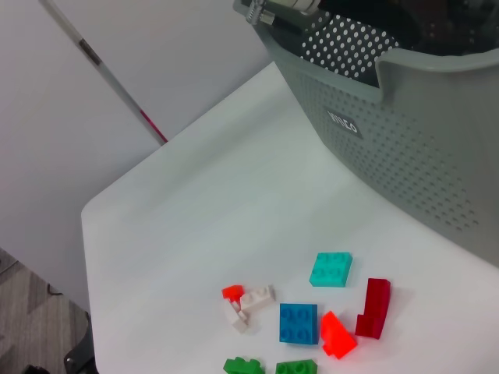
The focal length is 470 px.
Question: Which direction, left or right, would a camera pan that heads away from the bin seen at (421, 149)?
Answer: Left.

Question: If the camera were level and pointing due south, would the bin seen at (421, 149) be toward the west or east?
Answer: West.

